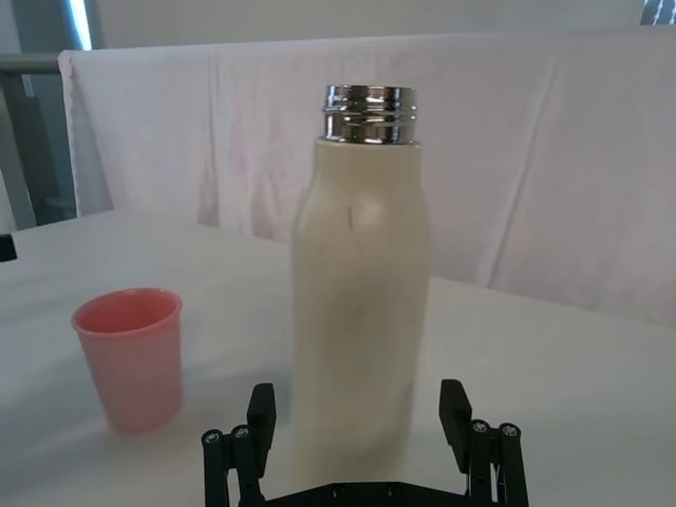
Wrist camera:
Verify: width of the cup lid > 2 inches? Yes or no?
No

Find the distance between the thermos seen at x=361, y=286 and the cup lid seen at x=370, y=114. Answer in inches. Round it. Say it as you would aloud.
Three inches

